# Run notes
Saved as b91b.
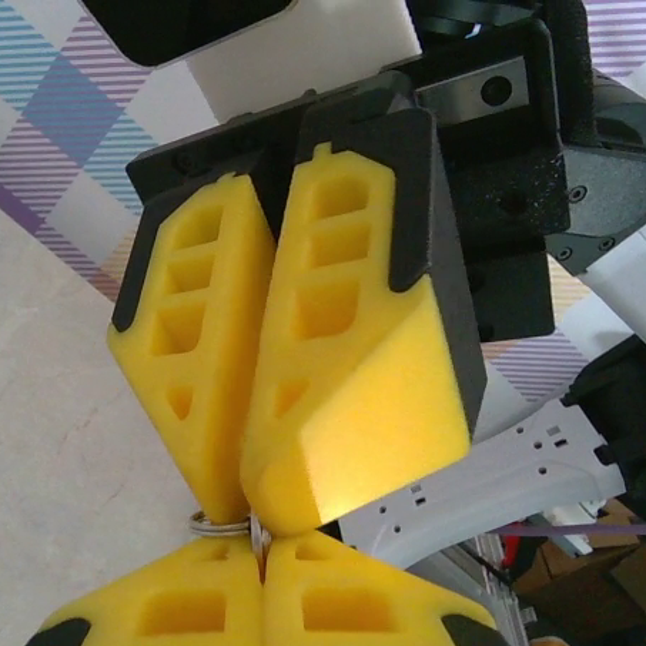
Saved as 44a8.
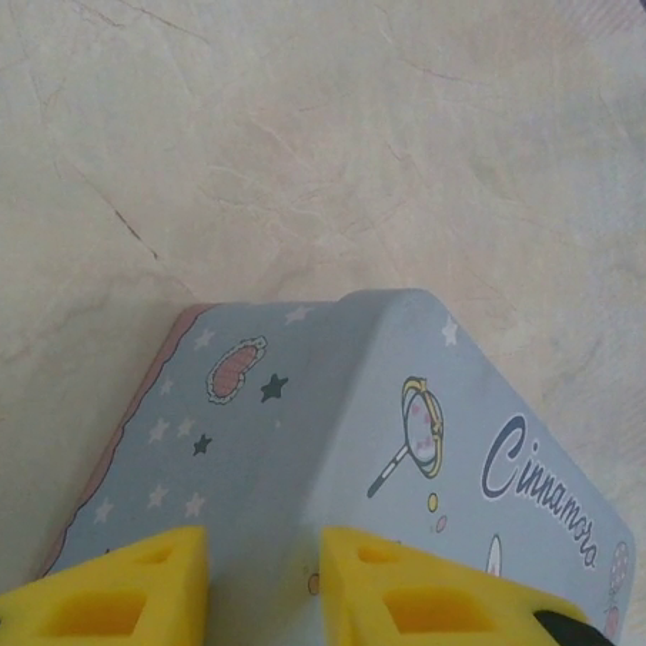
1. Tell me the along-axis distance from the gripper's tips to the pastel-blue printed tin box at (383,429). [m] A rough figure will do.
0.02 metres
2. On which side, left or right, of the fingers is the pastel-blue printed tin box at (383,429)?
Right
